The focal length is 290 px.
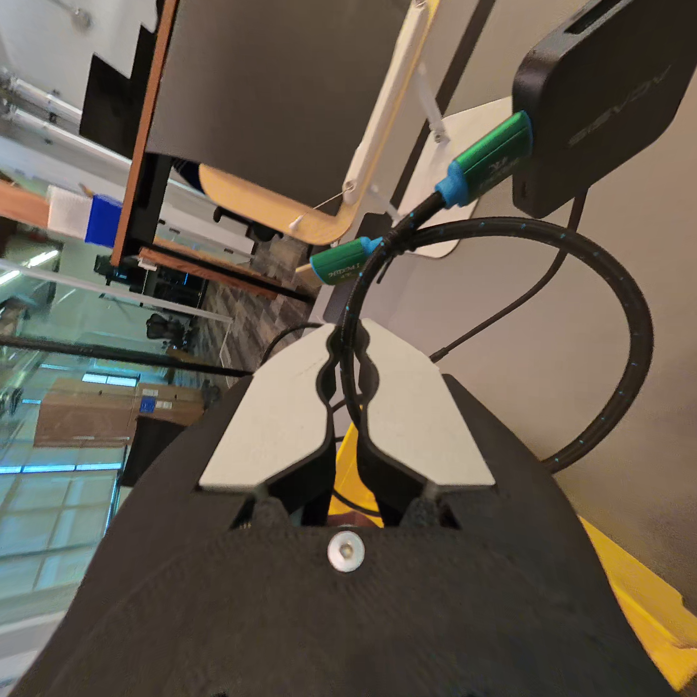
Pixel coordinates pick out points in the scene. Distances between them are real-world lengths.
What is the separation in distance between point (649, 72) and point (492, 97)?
0.447 meters

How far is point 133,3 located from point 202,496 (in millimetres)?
4997

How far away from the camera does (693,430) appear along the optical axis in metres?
0.218

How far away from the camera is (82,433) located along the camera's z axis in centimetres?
305.6

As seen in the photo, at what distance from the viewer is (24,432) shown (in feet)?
15.688

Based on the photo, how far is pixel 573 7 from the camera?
0.356 meters

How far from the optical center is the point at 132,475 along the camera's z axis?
110.6 centimetres

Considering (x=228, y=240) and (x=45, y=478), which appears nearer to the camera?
(x=228, y=240)

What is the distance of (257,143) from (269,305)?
9.136ft

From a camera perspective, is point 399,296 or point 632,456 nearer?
point 632,456

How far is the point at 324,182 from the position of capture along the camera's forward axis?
36.8 centimetres

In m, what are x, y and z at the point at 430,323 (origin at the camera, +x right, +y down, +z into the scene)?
(0.123, -0.037, 0.437)

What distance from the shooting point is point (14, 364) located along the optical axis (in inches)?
161.07

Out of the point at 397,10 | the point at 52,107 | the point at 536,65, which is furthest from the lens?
the point at 52,107

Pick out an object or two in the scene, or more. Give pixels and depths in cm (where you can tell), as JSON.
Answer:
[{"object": "black switch", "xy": [611, 86], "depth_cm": 9.4}, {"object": "black braided HDMI cable", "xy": [637, 339]}]

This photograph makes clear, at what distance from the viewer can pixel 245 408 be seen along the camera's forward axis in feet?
0.268

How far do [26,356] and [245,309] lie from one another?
3.435m

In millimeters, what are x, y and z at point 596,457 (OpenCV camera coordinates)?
(220, 97, 259)
